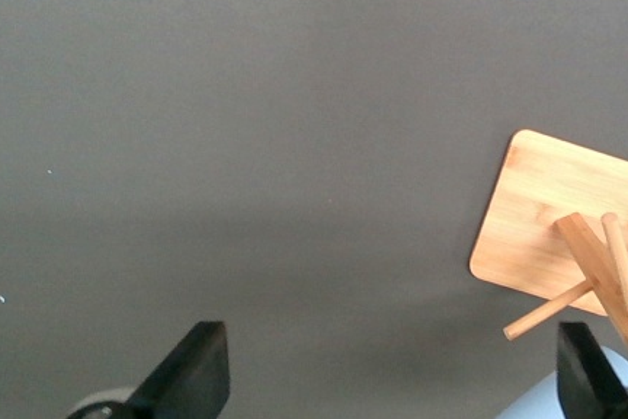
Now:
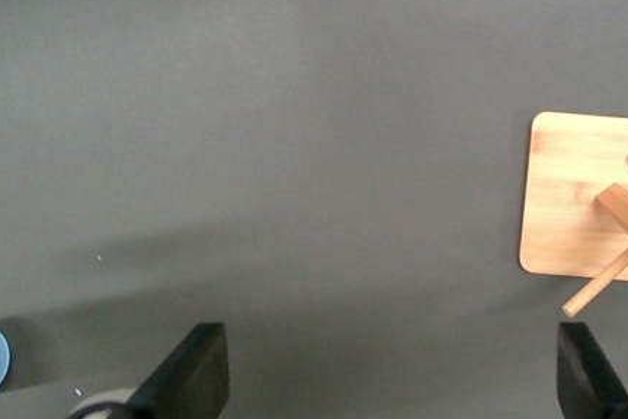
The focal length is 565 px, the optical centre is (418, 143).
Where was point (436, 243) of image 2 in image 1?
[393, 231]
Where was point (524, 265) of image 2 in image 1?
[472, 270]
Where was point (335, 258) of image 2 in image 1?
[290, 223]
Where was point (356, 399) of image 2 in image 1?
[282, 361]
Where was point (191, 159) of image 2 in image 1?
[165, 94]
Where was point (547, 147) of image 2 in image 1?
[521, 164]
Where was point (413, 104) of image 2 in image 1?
[401, 91]
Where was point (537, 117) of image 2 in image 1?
[518, 132]
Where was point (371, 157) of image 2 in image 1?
[348, 134]
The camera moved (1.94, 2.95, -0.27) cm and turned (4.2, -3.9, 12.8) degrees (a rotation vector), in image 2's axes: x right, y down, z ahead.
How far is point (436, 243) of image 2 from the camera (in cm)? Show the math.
In image 1: (393, 231)
Lens distortion: small
Corrected for the turn = (393, 231) rotated by (-4.2, 3.9, -12.8) degrees = (456, 273)
Shift in y = 273 - 243 = 30 px
Pixels from centre = 273 - 143 = 130 px
Depth = (focal length * move down - pixels from centre * move ahead) / shift = (565 * 2.95 - 130 * (-0.27)) / 30 = (1666.75 - (-35.1)) / 30 = 1701.85 / 30 = 56.7 cm
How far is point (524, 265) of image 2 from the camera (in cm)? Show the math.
In image 1: (472, 270)
Lens distortion: small
Corrected for the turn = (472, 270) rotated by (-4.2, 3.9, -12.8) degrees = (545, 296)
Shift in y = 296 - 265 = 31 px
Pixels from centre = 296 - 143 = 153 px
Depth = (focal length * move down - pixels from centre * move ahead) / shift = (565 * 2.95 - 153 * (-0.27)) / 31 = (1666.75 - (-41.31)) / 31 = 1708.06 / 31 = 55.1 cm
